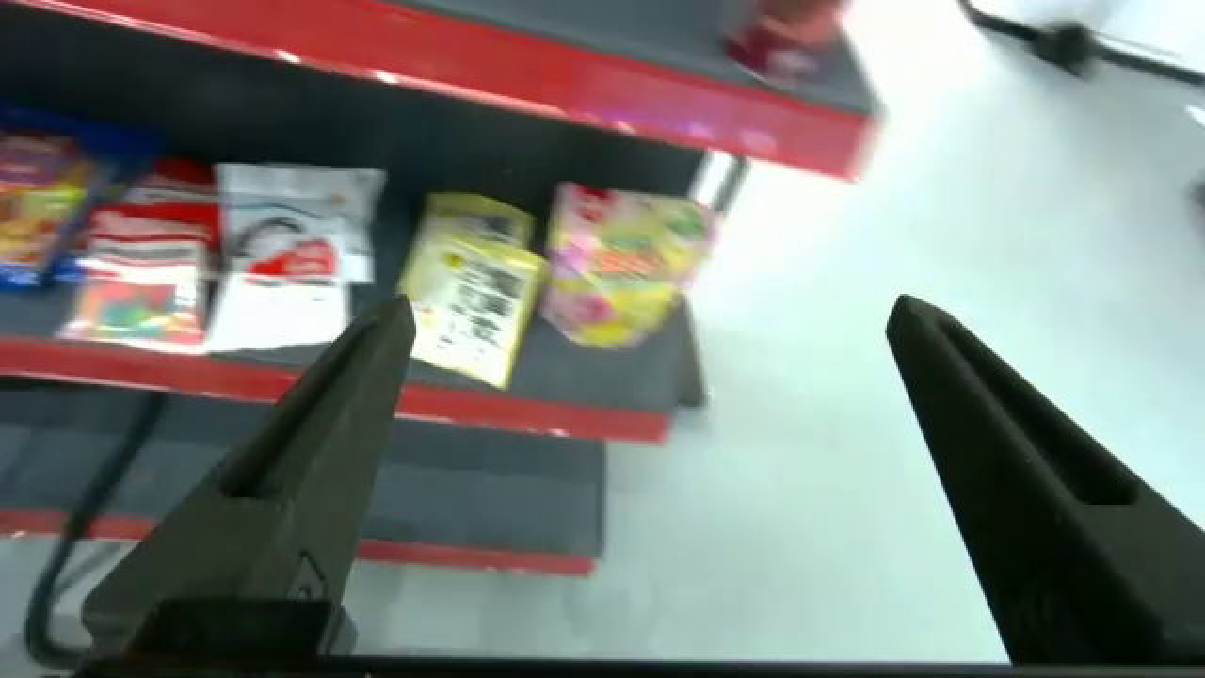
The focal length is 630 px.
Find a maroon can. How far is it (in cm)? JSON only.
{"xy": [784, 31], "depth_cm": 35.7}
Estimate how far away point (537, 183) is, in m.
0.83
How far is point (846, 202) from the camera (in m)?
1.85
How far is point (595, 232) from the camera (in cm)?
64.2
